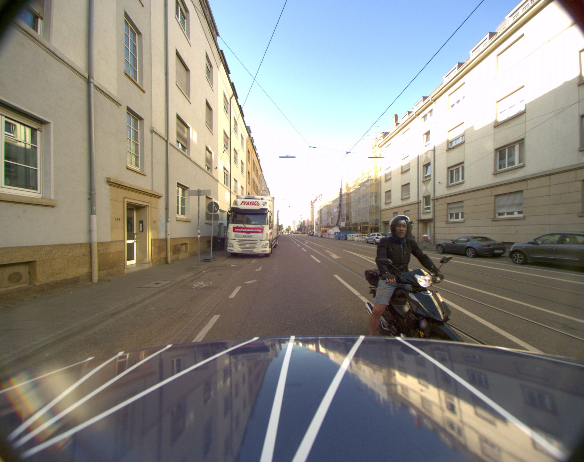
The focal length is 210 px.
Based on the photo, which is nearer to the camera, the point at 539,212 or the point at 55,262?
the point at 55,262

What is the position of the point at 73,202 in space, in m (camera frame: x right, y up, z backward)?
(-5.48, 0.78, -5.13)

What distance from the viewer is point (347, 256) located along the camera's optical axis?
13.3 metres

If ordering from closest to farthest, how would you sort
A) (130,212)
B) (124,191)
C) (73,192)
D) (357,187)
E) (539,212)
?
1. (73,192)
2. (124,191)
3. (130,212)
4. (539,212)
5. (357,187)

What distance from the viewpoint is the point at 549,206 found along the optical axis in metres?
11.4

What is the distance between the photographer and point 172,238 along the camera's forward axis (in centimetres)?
971

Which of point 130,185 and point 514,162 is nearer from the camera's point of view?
point 130,185

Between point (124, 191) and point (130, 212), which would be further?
point (130, 212)

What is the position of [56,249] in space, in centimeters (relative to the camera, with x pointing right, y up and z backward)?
(-548, -38, -474)

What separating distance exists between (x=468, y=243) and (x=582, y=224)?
4.45 m

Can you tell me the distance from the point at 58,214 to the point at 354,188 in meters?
37.5

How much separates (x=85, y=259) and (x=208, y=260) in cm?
471

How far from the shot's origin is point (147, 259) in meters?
7.88

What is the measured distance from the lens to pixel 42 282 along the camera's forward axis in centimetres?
443

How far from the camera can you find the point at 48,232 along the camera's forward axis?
4.58 m

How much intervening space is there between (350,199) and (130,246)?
139 feet

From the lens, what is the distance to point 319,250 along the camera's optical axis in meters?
16.9

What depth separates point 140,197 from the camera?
24.5 ft

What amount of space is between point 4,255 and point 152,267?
4366mm

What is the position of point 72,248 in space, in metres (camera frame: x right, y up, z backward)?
(-5.49, -0.37, -5.11)

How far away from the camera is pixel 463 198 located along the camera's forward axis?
1685 centimetres

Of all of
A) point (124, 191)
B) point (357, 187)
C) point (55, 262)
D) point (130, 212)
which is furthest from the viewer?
point (357, 187)

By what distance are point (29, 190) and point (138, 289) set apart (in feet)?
10.4
